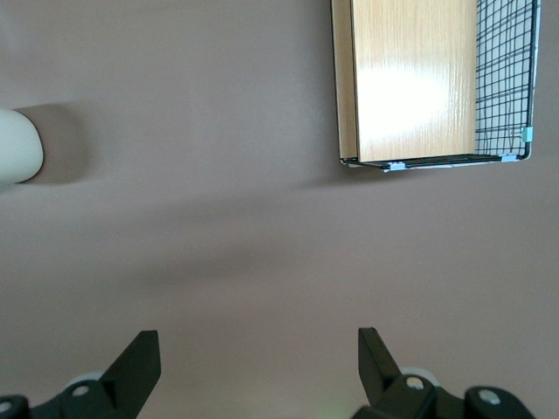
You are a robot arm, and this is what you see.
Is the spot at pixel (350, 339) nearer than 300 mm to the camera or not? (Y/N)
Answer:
N
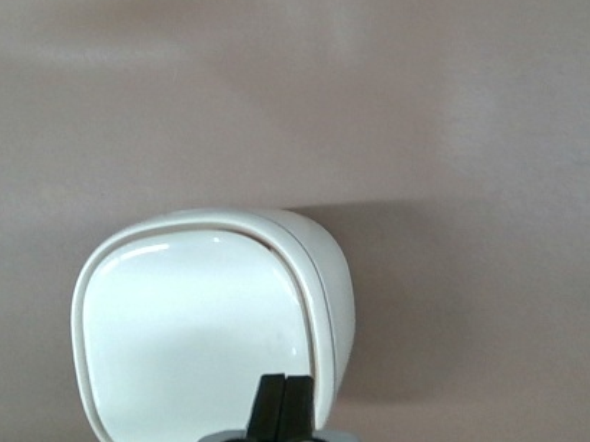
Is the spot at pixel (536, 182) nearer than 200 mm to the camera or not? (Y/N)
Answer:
N
